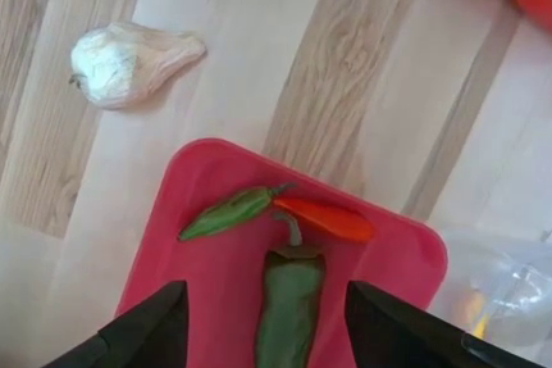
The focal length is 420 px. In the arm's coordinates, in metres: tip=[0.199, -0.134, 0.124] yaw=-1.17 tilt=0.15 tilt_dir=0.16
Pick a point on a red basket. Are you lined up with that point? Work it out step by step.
Red basket: at (201, 269)
Where the gripper would land: (241, 220)
Error right in the image ≈ -0.022 m
Error up in the image ≈ -0.032 m
Image right, in the arm's axes = (cos(yaw), sin(yaw)) = (cos(-1.17), sin(-1.17)) = (0.390, -0.921)
Image up, in the arm's axes = (-sin(yaw), cos(yaw)) = (0.921, 0.390)
Move = error right × image right + error up × image up = -0.022 × (0.390, -0.921) + (-0.032) × (0.921, 0.390) = (-0.038, 0.008) m
Goal = tip + move = (0.199, -0.134) + (-0.038, 0.008) = (0.161, -0.126) m
Distance to move = √((-0.038)² + 0.008²) = 0.039 m
Lined up (within 0.02 m)? 0.039 ≥ 0.02, so no
